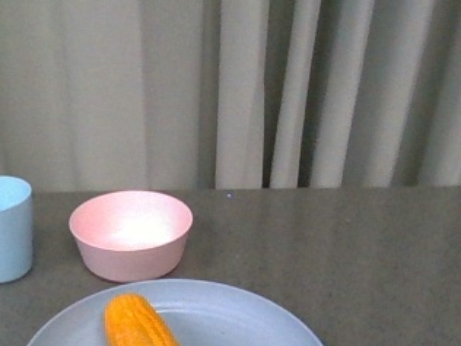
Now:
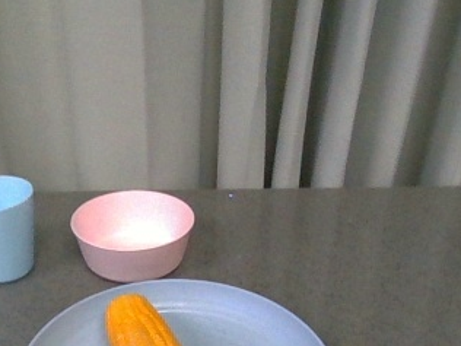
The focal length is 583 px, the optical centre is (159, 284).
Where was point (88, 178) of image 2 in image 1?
[86, 179]
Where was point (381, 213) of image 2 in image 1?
[379, 213]
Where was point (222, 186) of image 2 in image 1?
[220, 186]
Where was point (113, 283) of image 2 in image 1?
[111, 283]
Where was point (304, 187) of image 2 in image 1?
[302, 187]
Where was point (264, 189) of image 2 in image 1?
[263, 188]
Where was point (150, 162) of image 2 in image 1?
[149, 163]
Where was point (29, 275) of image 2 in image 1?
[28, 275]
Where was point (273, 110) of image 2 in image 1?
[271, 110]
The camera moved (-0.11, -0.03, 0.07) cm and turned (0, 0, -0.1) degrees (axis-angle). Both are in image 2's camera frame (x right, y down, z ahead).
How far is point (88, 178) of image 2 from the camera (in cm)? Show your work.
In image 1: (86, 179)
Lens distortion: small
Without the rotation = (86, 179) rotated by (0, 0, 0.1) degrees = (86, 179)
Disparity in x = 86 - 88 = -2 px, too small to triangulate
Depth: about 72.8 cm
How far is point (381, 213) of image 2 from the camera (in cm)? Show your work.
In image 1: (379, 213)
Lens distortion: small
Without the rotation = (379, 213) rotated by (0, 0, 0.1) degrees = (379, 213)
Disparity in x = 379 - 381 = -2 px, too small to triangulate
Depth: about 67.0 cm
